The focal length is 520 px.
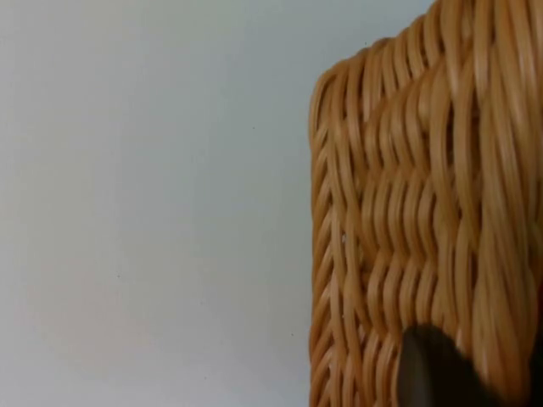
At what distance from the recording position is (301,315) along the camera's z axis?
0.290 meters

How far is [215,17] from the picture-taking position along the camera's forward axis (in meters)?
0.273

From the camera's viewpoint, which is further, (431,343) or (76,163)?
(76,163)

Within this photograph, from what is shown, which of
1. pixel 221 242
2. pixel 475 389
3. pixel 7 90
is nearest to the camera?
pixel 475 389

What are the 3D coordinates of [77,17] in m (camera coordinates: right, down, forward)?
(-0.089, -0.088, 0.236)

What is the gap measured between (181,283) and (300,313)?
0.239 feet

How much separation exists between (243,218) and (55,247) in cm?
9.3

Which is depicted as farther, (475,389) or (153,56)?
(153,56)

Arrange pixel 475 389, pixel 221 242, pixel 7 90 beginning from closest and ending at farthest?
pixel 475 389
pixel 7 90
pixel 221 242

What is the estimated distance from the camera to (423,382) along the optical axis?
94mm

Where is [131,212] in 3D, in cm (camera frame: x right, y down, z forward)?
(-6.7, 0.0, 24.3)

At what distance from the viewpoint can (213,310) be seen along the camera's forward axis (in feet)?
0.860

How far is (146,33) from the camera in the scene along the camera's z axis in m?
0.253

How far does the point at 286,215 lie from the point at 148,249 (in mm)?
80

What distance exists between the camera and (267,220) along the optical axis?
28.2cm

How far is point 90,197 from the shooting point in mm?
234

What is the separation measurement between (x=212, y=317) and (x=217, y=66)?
0.424ft

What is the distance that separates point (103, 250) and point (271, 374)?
111 millimetres

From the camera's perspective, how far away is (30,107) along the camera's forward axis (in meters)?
0.223

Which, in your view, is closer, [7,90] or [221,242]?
[7,90]

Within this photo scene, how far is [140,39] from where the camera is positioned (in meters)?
0.251

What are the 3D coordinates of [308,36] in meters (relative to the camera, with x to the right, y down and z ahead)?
(0.019, -0.102, 0.303)

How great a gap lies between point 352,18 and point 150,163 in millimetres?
161
